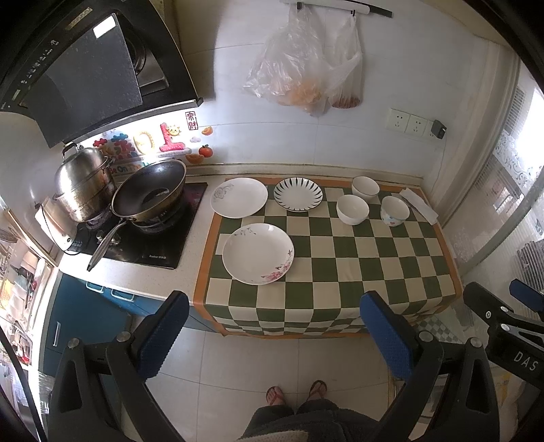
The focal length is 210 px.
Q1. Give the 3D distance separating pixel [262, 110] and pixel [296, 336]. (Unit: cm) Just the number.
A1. 86.7

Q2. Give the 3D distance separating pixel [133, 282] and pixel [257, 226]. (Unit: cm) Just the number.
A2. 45.9

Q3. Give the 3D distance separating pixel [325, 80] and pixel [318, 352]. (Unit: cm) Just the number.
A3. 133.2

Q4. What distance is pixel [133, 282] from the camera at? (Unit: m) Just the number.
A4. 0.559

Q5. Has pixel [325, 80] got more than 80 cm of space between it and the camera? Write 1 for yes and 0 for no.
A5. 0

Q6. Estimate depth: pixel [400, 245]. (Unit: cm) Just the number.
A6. 62.5

